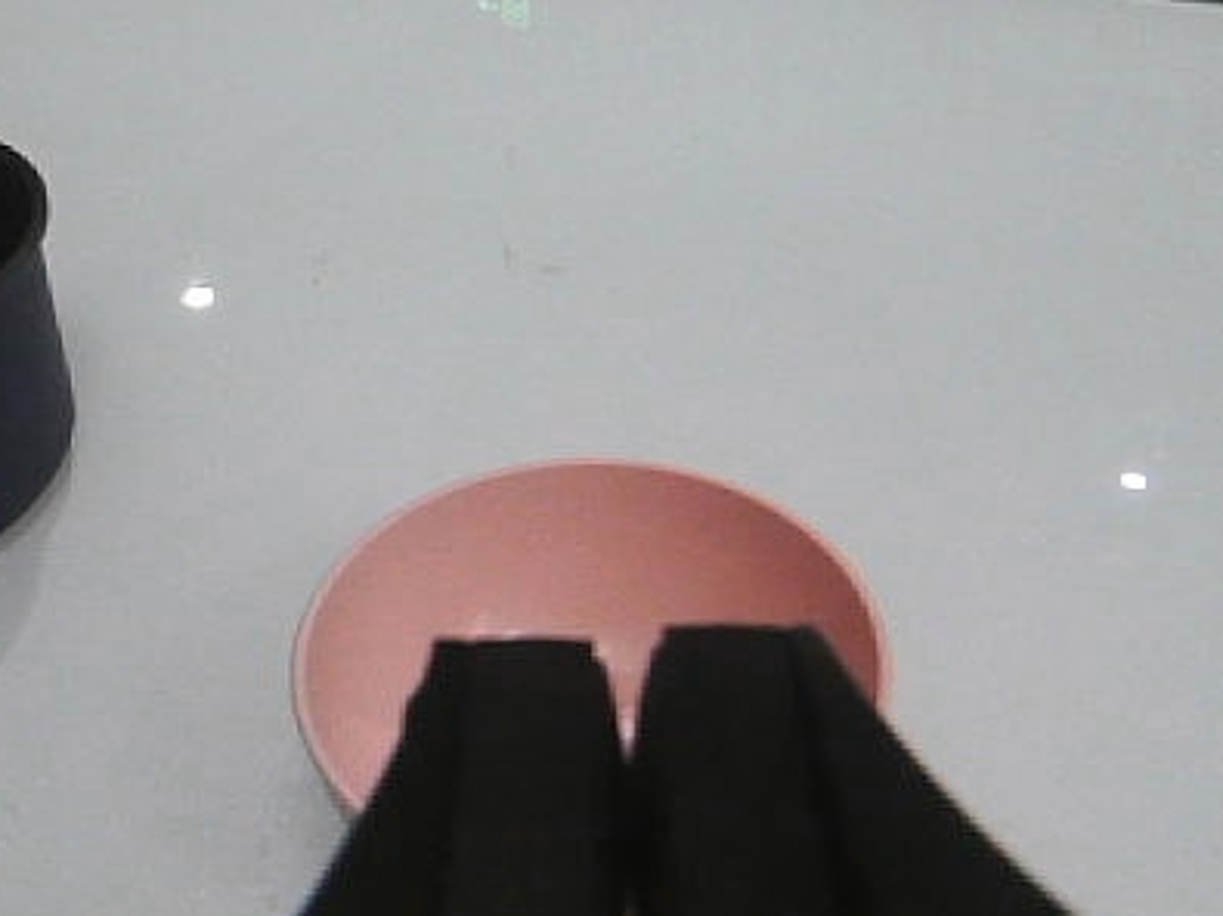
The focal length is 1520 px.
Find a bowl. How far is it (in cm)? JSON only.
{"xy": [596, 552], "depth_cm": 41.0}
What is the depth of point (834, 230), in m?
0.629
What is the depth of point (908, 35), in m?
0.804
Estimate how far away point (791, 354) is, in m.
0.552
